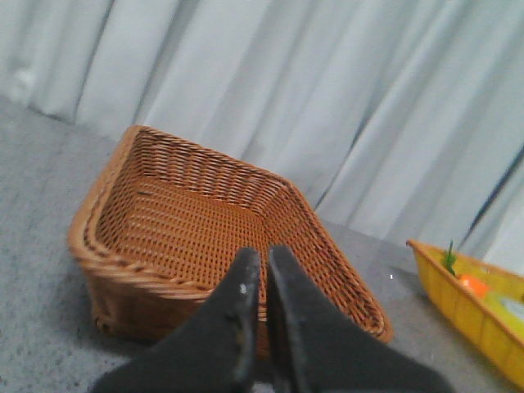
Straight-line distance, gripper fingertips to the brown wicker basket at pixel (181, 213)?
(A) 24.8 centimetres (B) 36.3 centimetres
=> B
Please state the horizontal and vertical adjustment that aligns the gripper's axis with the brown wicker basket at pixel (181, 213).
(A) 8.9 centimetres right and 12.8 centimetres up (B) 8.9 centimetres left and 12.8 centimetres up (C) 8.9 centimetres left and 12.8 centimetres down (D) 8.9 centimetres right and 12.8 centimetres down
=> C
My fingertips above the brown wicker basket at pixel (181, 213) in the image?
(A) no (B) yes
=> A
